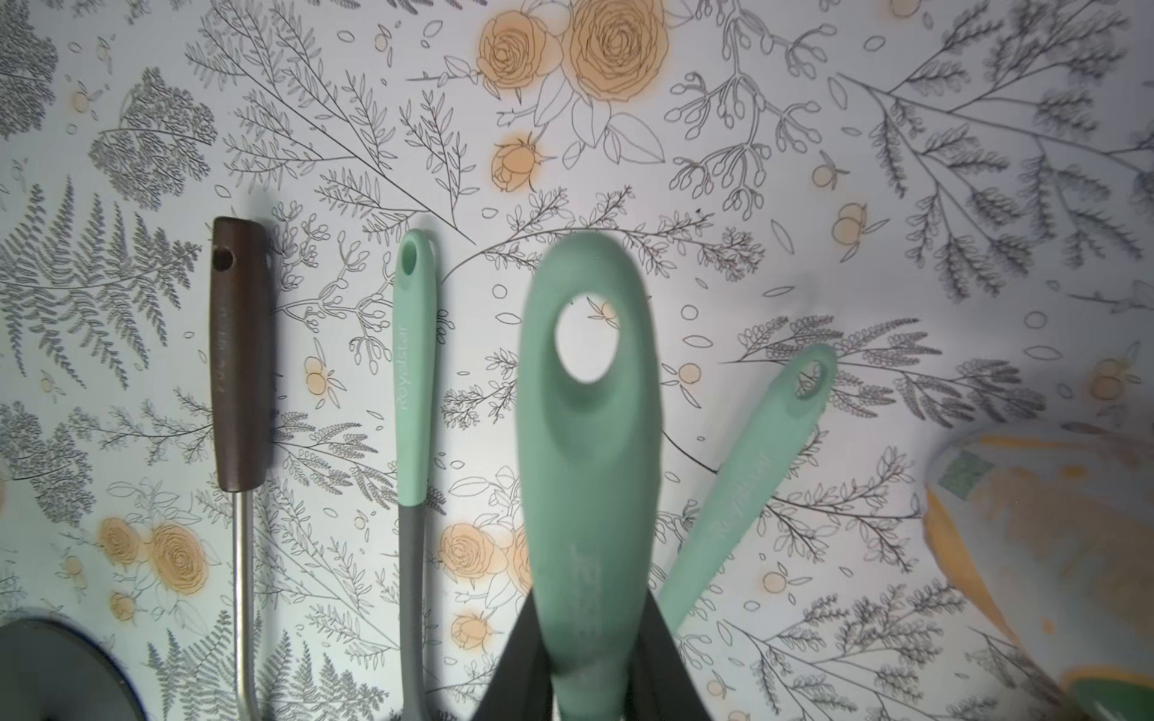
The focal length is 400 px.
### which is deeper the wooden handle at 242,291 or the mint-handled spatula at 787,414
the wooden handle

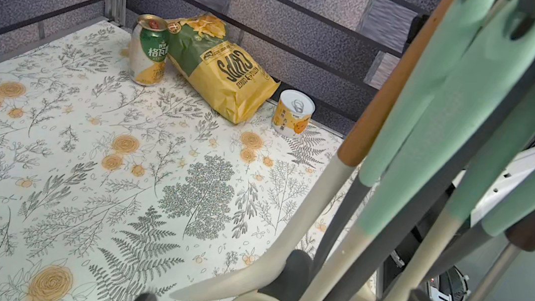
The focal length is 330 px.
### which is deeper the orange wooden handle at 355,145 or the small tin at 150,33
the small tin

